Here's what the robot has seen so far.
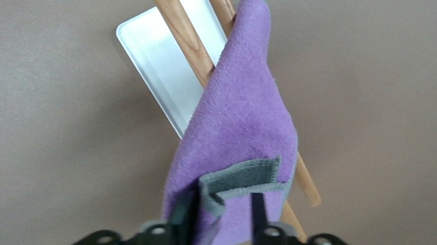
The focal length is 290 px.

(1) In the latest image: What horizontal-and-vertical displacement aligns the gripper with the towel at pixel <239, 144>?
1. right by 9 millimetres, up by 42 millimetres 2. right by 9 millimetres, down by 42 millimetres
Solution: 1.
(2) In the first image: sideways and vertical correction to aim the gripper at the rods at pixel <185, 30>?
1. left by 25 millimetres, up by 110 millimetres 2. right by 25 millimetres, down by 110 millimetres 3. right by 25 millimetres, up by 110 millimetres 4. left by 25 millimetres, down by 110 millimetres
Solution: 1.
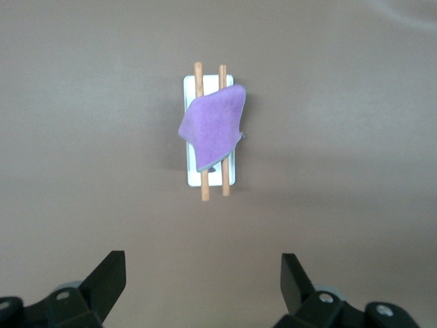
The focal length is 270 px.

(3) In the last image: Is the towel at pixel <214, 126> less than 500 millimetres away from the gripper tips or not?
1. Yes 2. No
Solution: 1.
